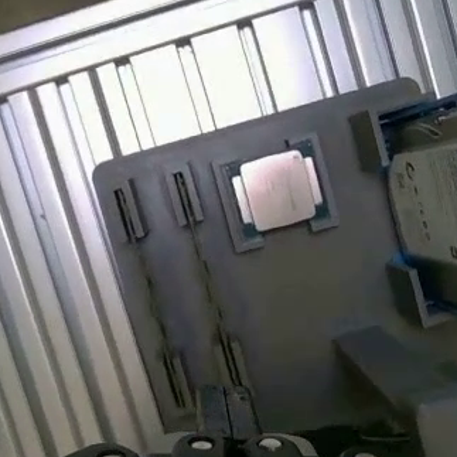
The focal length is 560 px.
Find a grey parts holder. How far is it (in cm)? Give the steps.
Pixel: (232, 303)
Opposite edges: (128, 314), (397, 245)
Size in pixels = sqrt((397 - 128)^2 + (314 - 245)^2) = 278 px
Actual size ≈ 17.3 cm
Distance from the camera = focal length * actual size / size in pixels = 560 * 17.3 / 278 = 34.8 cm
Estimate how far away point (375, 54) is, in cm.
34.6
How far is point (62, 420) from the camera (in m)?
0.37
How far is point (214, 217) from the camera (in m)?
0.34
